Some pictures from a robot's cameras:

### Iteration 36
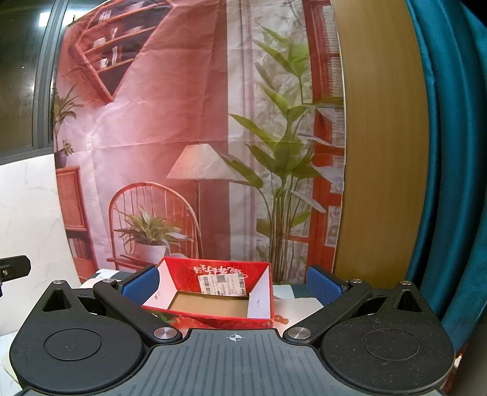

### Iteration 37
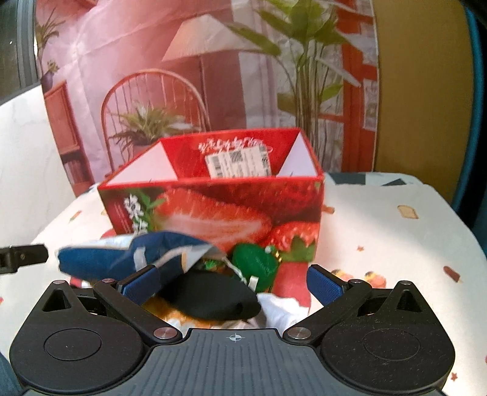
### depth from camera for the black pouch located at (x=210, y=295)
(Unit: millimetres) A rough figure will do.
214 mm

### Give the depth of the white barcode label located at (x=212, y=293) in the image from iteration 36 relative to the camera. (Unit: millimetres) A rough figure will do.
673 mm

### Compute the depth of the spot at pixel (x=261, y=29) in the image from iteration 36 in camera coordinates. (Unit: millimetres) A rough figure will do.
633 mm

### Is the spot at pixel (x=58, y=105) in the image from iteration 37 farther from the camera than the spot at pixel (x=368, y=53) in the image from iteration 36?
yep

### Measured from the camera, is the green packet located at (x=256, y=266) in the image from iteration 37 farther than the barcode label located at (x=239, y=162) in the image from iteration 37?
nope

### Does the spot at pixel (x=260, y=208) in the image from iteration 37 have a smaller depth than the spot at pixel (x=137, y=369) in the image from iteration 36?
nope

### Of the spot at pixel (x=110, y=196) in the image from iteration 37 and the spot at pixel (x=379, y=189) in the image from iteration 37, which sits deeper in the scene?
the spot at pixel (x=379, y=189) in the image from iteration 37

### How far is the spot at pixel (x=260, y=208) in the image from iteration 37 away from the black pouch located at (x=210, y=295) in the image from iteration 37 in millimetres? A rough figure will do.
118 mm

